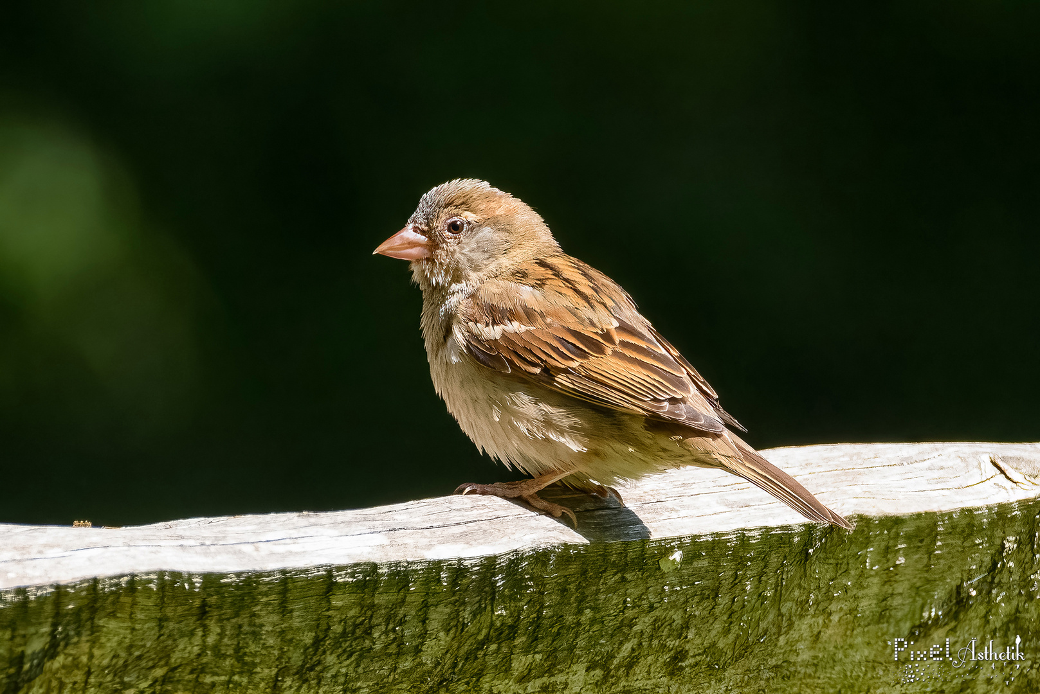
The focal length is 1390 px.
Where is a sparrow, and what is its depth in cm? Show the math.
Position in the image: (561, 357)
Opposite edges: (402, 229), (848, 528)
Size in pixels = √((848 - 402)² + (528 - 229)²) = 537 px
True size ≈ 12.3 cm
Depth = focal length × true size / size in pixels = 1390 × 12.3 / 537 = 31.8 cm
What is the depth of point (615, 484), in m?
0.310
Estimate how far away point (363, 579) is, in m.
0.240
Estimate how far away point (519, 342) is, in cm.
31.6
